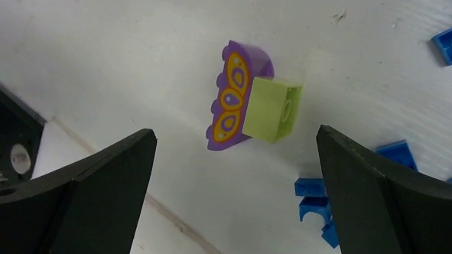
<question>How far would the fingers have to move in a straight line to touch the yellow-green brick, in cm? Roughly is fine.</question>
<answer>2 cm</answer>
